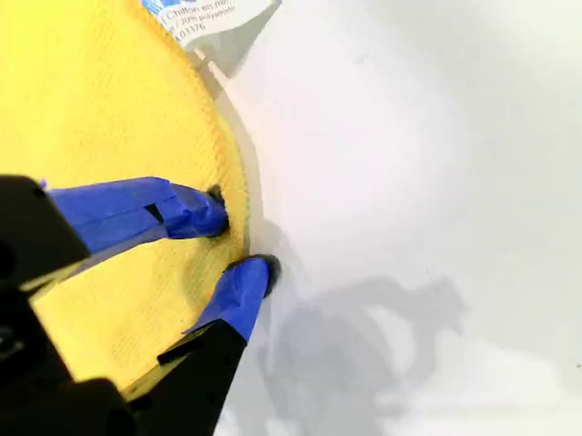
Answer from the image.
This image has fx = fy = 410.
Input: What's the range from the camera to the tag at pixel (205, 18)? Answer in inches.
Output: 5.6 inches
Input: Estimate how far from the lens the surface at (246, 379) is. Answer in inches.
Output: 6.7 inches
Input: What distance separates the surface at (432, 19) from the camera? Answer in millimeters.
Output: 132 millimeters
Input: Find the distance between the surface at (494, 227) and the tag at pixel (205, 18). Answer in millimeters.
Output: 119 millimeters
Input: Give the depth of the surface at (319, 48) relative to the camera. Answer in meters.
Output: 0.146 meters
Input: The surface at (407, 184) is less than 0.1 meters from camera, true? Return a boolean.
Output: false
